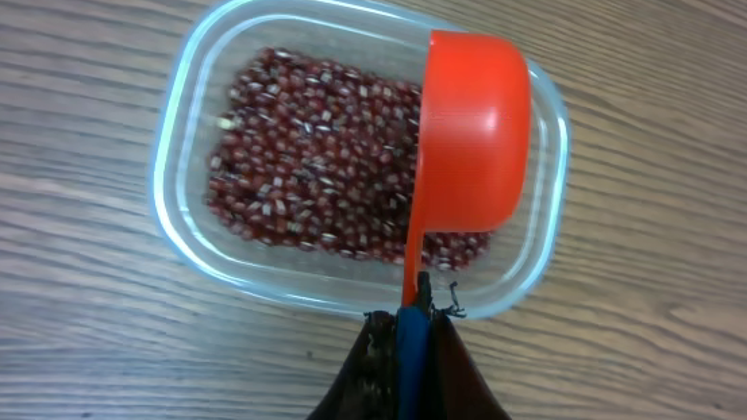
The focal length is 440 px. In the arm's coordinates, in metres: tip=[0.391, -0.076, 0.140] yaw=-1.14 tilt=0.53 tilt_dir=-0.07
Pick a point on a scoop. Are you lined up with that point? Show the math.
Scoop: at (474, 110)
Where the gripper would land: (354, 256)
Error right in the picture ≈ 0.017 m
Error up in the picture ≈ 0.052 m
Picture right, in the arm's axes = (cos(yaw), sin(yaw)) = (cos(-1.14), sin(-1.14)) = (0.418, -0.909)
Picture up, in the arm's axes = (-sin(yaw), cos(yaw)) = (0.909, 0.418)
Move = error right × picture right + error up × picture up = 0.017 × (0.418, -0.909) + 0.052 × (0.909, 0.418) = (0.054, 0.006) m
Goal = tip + move = (0.391, -0.076) + (0.054, 0.006) = (0.445, -0.070) m
Length of the move = √(0.054² + 0.006²) = 0.054 m
Lined up (within 0.02 m)? 0.054 ≥ 0.02, so no
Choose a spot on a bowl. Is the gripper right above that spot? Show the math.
Bowl: at (369, 34)
Where the gripper would land: (354, 256)
Error right in the picture ≈ 0.001 m
Error up in the picture ≈ 0.093 m
Picture right, in the arm's axes = (cos(yaw), sin(yaw)) = (cos(-1.14), sin(-1.14)) = (0.418, -0.909)
Picture up, in the arm's axes = (-sin(yaw), cos(yaw)) = (0.909, 0.418)
Move = error right × picture right + error up × picture up = 0.001 × (0.418, -0.909) + 0.093 × (0.909, 0.418) = (0.085, 0.038) m
Goal = tip + move = (0.391, -0.076) + (0.085, 0.038) = (0.476, -0.038) m
Length of the move = √(0.085² + 0.038²) = 0.093 m
Lined up (within 0.02 m)? 0.093 ≥ 0.02, so no
